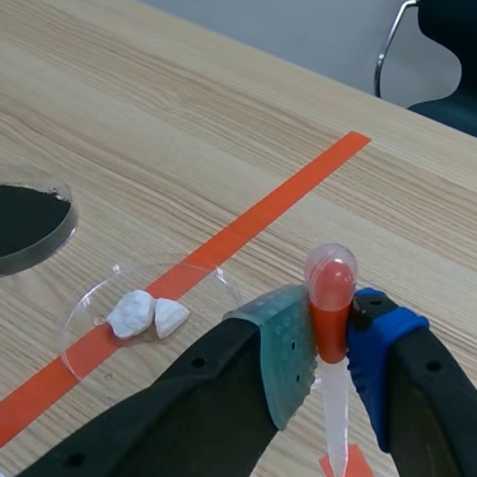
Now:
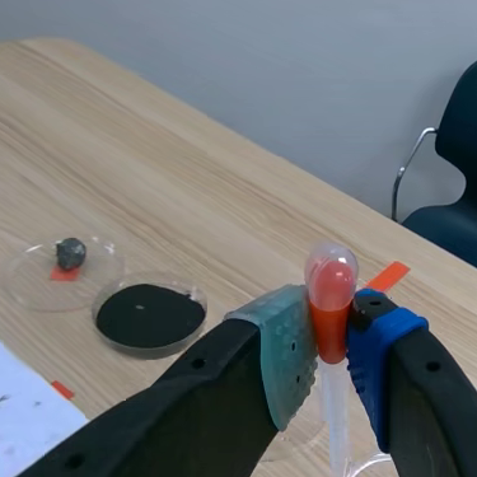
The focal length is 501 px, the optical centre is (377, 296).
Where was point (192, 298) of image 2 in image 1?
[60, 196]
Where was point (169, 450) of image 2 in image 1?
on the gripper
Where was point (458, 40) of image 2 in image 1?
out of view
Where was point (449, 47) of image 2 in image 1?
out of view
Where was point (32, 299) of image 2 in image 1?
out of view
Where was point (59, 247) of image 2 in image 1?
out of view
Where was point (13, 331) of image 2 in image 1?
out of view
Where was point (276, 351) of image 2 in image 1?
on the gripper
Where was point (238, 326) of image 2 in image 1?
on the gripper
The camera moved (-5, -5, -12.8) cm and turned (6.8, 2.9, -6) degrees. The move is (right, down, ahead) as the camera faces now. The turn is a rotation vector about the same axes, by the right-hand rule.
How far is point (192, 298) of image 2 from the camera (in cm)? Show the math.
Same point in image 1: (60, 196)
Lens distortion: too large to triangulate
Depth ≈ 44.2 cm
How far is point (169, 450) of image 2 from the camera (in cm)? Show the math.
Same point in image 1: it moves with the camera, so can't triangulate
Depth ≈ 6.5 cm
